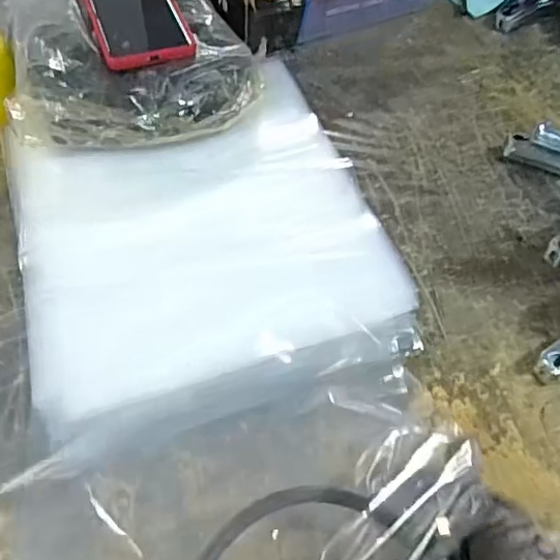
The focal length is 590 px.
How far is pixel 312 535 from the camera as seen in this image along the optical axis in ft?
1.206

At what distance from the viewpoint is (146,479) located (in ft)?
1.249

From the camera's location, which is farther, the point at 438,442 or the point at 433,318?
the point at 433,318

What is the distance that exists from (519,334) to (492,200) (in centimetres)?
13.2

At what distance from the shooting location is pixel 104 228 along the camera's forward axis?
1.582 feet

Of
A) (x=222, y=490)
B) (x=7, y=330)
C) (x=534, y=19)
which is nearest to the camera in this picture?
(x=222, y=490)

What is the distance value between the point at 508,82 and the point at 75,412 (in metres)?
0.526

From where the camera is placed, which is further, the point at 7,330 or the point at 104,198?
the point at 104,198

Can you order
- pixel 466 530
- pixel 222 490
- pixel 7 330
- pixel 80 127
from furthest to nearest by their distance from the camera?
pixel 80 127 → pixel 7 330 → pixel 222 490 → pixel 466 530

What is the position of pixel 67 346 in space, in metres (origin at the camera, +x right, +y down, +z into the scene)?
(-0.150, 0.046, 0.422)

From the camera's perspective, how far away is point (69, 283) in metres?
0.450

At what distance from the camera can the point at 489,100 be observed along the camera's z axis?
1.966ft

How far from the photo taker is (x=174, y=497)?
37.8 centimetres

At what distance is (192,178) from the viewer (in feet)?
1.704

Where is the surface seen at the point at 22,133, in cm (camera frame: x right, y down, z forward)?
(-20.9, -11.9, 47.0)

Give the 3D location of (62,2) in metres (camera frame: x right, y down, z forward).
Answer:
(-0.199, -0.254, 0.522)

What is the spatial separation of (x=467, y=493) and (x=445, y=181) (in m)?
0.291

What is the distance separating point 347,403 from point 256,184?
0.220 m

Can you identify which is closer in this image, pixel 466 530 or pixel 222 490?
pixel 466 530

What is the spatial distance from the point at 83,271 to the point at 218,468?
18.4cm

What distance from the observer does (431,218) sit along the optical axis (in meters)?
0.512

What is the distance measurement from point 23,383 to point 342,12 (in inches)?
18.30

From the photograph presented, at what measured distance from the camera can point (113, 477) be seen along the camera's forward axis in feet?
1.239
